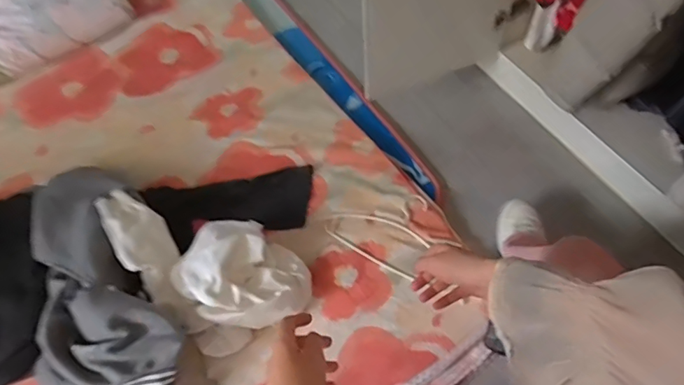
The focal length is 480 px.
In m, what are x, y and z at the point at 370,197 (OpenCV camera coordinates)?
(0.071, 0.011, 1.201)

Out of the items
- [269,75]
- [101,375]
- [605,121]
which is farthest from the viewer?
[269,75]

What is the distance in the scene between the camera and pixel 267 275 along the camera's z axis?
1038 mm

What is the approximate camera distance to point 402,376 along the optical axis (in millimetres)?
995

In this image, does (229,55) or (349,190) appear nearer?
(349,190)

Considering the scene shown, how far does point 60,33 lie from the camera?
1.57 m

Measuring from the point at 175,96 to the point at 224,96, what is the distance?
17.5 centimetres

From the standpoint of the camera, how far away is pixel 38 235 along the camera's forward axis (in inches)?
43.41

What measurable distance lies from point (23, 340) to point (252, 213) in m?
0.56

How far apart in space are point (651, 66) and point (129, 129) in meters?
1.36

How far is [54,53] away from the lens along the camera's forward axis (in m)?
1.55

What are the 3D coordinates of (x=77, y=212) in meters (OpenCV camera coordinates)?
(-0.617, 0.046, 1.123)

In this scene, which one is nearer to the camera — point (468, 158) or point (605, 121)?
point (605, 121)

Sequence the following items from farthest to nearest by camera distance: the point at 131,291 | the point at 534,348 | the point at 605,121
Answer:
1. the point at 605,121
2. the point at 131,291
3. the point at 534,348

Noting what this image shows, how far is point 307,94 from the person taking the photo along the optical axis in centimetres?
142.2

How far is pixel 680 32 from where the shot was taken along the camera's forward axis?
96.6 centimetres

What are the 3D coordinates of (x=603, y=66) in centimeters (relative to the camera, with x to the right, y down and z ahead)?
(55.0, -26.5, 101.3)

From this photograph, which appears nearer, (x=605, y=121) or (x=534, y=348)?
(x=534, y=348)

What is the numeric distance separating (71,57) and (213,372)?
1.14 meters

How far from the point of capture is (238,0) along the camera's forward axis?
5.391ft

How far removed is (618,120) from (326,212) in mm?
762

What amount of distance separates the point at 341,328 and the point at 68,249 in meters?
0.62

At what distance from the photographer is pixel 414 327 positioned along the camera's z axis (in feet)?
3.43
